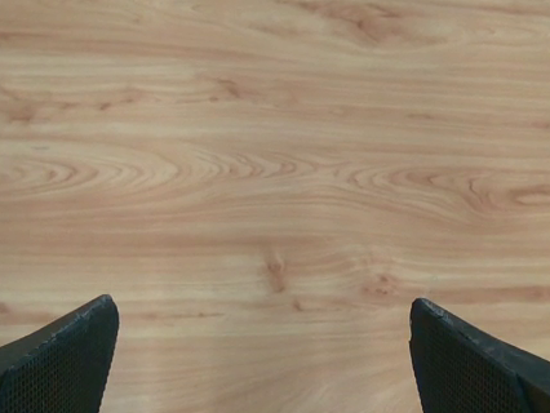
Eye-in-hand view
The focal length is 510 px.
Query: Could you estimate how far point (224, 97) is from the camera? No need to be exact.
Result: I'd say 47 centimeters.
Query: Please tell me whether point (203, 57) or point (116, 218) is farther from the camera.
Result: Point (203, 57) sits farther back.
Query: Point (444, 163) is less than 80 centimeters from camera, true? True or false?
Result: True
Query: Is point (278, 132) more than 20 centimeters from where the picture was taken? True or false?
Result: True
Query: closer one? point (106, 143) / point (156, 368)
Result: I'd say point (156, 368).
